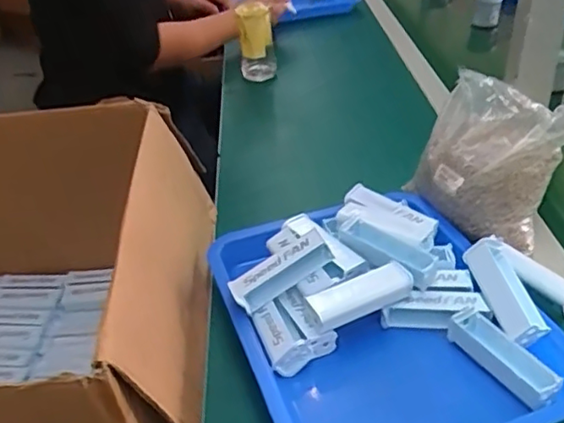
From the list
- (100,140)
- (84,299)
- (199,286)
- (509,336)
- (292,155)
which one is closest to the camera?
(509,336)

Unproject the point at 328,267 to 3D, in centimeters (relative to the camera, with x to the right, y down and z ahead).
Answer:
(4.5, 5.4, 58.8)

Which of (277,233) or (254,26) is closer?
(277,233)

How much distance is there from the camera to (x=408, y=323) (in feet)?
1.918

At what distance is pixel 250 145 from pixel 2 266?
42.1 centimetres

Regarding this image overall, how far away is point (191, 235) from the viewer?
26.70 inches

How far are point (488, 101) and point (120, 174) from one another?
463mm

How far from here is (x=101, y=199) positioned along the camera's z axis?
2.734 feet

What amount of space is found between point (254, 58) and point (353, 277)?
648 millimetres

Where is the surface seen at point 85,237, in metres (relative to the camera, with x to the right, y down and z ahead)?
(-0.284, 0.037, 0.879)

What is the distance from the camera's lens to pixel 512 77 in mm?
682

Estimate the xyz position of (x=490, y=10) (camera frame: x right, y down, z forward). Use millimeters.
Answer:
(437, -422, 1273)

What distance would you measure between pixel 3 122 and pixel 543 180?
0.645m

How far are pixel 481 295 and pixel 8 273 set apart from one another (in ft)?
2.238

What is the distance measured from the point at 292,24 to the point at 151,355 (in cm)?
104.1

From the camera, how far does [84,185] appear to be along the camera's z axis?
2.696 feet

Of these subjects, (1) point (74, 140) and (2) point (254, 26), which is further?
(2) point (254, 26)

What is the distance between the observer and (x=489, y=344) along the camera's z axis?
55.8cm

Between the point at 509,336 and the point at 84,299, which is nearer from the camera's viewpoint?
the point at 509,336

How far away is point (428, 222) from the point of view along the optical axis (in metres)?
0.646

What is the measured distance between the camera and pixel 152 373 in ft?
1.595

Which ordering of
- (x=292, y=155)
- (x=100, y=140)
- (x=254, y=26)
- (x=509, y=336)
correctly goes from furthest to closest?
(x=254, y=26), (x=292, y=155), (x=100, y=140), (x=509, y=336)

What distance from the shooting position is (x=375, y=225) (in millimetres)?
633
